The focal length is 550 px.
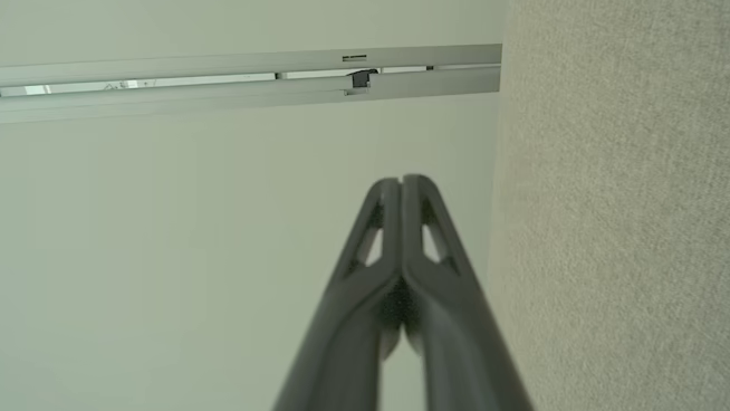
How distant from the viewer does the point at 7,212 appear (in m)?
0.87

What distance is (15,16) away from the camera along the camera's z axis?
73.1 cm

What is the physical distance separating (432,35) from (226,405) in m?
0.79

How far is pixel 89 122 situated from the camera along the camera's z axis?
2.642 ft

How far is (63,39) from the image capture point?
751mm

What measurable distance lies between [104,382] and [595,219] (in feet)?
3.36

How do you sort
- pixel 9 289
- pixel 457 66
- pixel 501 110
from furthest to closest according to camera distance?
1. pixel 9 289
2. pixel 457 66
3. pixel 501 110

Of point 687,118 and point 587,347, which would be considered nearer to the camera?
point 687,118

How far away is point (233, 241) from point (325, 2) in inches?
16.26

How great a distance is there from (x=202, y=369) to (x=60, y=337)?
0.25m

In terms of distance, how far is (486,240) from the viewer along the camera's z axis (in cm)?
93.4

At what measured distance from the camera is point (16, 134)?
0.81 m

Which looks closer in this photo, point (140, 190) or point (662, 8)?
point (662, 8)

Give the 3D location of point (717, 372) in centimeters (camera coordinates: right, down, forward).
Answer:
(13.0, 6.2, 20.4)

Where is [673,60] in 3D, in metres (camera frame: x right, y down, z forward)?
(0.122, -0.057, 0.208)

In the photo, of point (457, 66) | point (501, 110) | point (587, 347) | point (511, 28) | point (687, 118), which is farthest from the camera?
point (457, 66)

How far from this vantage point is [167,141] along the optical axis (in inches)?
32.53

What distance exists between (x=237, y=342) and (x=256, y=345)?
3.4cm

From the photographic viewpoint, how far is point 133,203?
34.42 inches

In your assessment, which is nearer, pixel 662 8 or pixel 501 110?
pixel 662 8

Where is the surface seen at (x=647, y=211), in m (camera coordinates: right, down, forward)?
(0.123, 0.003, 0.235)

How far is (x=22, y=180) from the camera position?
84.6 centimetres

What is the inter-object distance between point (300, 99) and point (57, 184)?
39.8 cm
